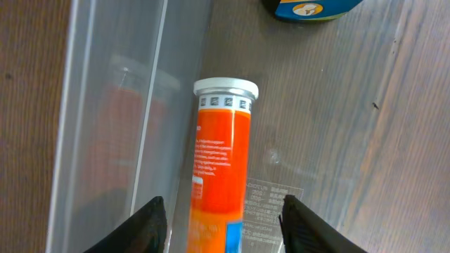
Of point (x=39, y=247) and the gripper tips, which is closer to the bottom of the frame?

point (x=39, y=247)

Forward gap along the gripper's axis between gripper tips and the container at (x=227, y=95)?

roughly 0.031 metres

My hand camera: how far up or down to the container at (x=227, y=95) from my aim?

up 0.039 metres

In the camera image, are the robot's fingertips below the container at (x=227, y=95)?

yes

